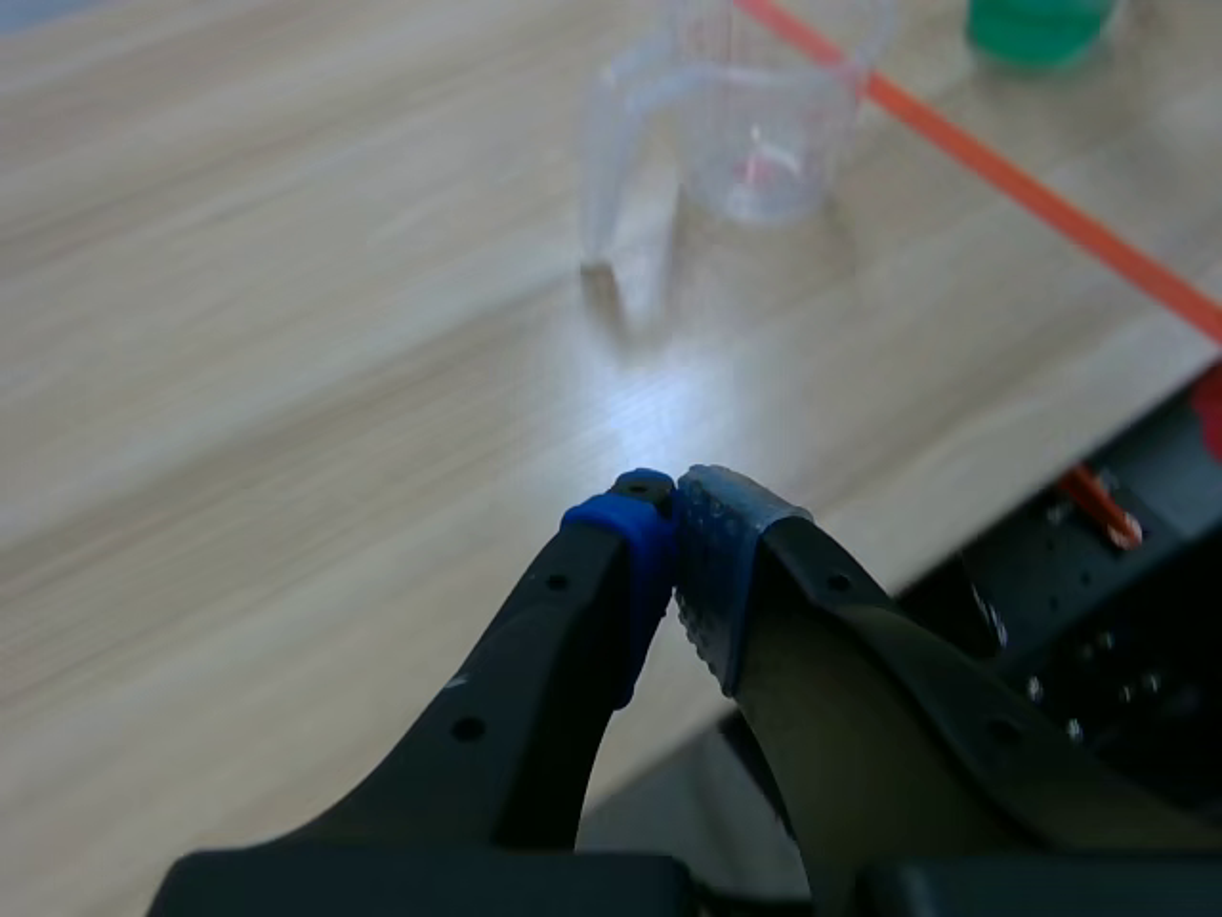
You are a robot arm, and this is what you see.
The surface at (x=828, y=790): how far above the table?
approx. 0.159 metres
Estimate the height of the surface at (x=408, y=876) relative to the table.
approx. 0.202 metres
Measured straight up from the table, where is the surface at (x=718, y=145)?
approx. 0.048 metres
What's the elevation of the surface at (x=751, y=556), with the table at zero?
approx. 0.159 metres
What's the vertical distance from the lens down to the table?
approx. 0.254 metres
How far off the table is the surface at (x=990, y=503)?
approx. 0.000 metres
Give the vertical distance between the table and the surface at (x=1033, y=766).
approx. 0.187 metres
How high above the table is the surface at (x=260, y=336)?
approx. 0.000 metres
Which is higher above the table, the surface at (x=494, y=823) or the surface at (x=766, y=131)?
the surface at (x=494, y=823)
